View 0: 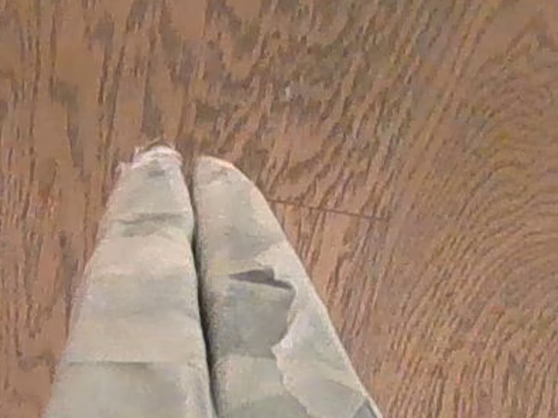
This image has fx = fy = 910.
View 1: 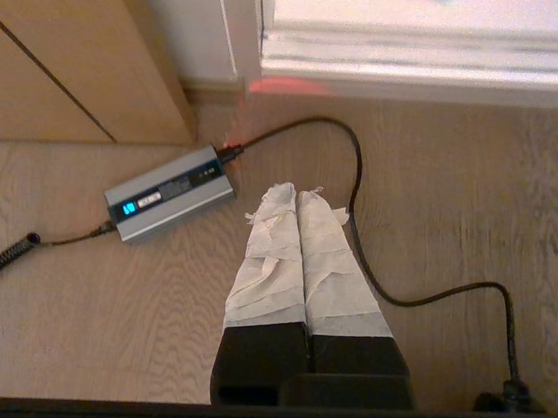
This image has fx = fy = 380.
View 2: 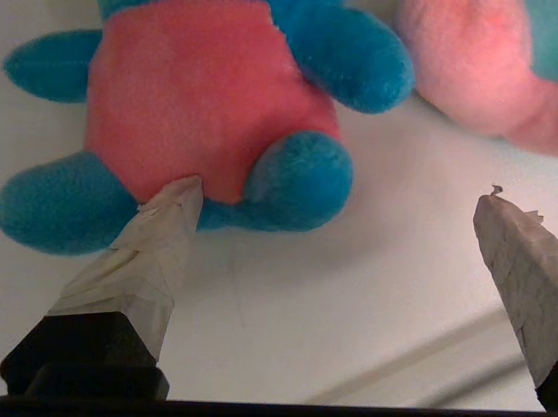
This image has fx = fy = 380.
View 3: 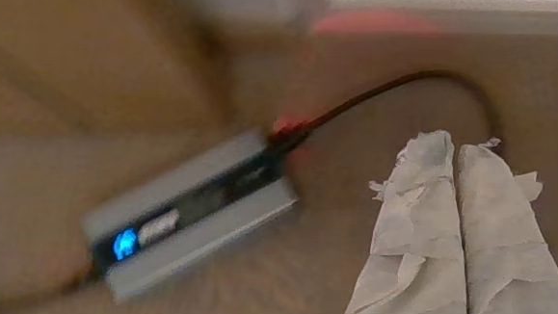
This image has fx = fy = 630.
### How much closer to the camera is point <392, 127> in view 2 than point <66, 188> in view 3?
59.4 centimeters

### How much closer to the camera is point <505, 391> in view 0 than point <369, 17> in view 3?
14.5 centimeters

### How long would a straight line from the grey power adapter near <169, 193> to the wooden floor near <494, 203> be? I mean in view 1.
approximately 59.0 centimeters

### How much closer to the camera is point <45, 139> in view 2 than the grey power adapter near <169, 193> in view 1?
46.5 centimeters

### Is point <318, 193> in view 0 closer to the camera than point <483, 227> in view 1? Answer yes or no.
yes

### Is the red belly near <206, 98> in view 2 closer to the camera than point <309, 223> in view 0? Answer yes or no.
yes

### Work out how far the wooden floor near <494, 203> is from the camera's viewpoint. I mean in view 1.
approximately 71.3 centimeters

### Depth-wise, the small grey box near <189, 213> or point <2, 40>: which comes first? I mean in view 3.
point <2, 40>

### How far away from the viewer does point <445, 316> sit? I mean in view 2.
approximately 17.2 centimeters

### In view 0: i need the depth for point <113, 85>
approximately 52.3 centimeters

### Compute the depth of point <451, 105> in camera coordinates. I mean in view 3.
approximately 73.4 centimeters

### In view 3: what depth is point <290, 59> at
approximately 78.1 centimeters

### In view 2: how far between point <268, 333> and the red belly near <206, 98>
approximately 10.6 centimeters

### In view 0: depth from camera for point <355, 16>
approximately 55.2 centimeters

